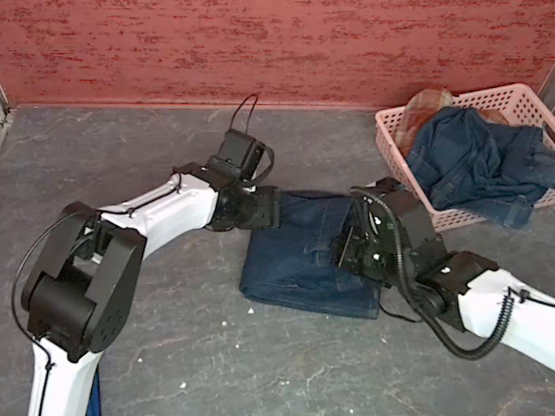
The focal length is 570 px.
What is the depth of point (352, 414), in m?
0.841
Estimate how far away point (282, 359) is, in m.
0.889
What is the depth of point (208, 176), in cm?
75.2
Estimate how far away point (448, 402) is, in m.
0.855
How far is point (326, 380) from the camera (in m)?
0.872
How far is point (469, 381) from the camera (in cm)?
87.3
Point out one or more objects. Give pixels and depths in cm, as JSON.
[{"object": "dark denim button skirt", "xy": [291, 260], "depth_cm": 90.9}, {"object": "denim skirt in basket", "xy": [464, 159], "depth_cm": 104.0}, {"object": "pink perforated plastic basket", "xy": [514, 105], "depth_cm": 121.1}, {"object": "red cloth in basket", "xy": [426, 100], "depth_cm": 111.0}]
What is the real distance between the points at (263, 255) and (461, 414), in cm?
38.6
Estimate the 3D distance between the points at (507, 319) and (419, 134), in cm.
58.8
